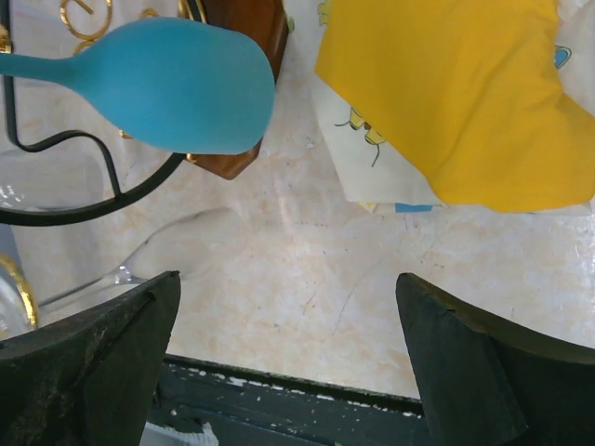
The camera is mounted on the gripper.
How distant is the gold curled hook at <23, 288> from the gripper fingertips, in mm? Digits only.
126
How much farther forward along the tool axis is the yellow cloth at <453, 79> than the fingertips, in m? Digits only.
0.172
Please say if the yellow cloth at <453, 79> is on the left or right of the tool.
right
